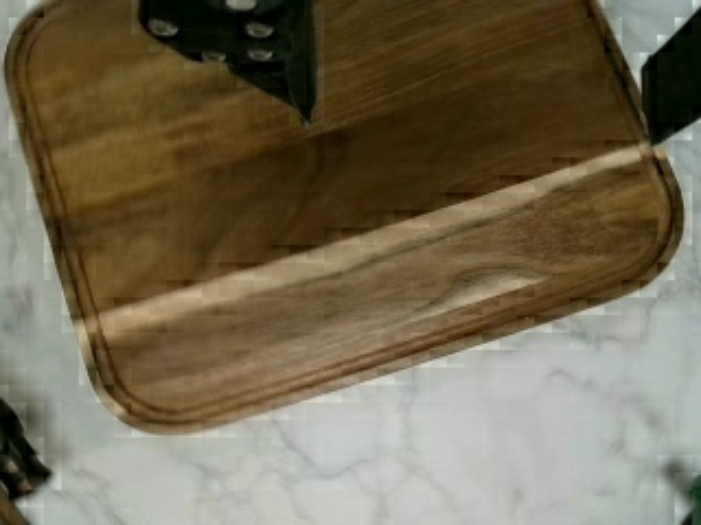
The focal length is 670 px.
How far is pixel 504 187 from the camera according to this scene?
0.438 m

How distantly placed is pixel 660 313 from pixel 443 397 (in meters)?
0.153

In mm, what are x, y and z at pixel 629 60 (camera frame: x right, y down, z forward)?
(190, -138, 463)

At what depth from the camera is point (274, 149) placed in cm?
44.0

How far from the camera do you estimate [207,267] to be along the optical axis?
42.8 centimetres

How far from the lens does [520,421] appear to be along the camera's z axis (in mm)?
435

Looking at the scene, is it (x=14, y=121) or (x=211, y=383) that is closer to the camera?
(x=211, y=383)

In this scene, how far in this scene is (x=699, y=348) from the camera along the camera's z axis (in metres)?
0.445

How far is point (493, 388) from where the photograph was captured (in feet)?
1.431

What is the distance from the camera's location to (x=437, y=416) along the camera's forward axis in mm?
432

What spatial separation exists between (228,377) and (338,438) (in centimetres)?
7.9

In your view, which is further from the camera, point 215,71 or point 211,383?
point 215,71

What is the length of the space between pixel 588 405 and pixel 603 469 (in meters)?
0.040

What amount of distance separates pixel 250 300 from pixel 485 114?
0.640 ft

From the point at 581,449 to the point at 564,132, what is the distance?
0.672 feet

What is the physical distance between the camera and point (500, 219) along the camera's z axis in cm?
43.5

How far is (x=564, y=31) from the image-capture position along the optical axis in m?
0.453

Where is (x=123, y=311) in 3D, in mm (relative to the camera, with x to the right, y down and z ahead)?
(-142, 31, 423)

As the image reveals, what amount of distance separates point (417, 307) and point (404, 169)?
0.296ft

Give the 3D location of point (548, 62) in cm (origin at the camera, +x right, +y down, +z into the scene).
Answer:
(13.1, -13.3, 45.0)
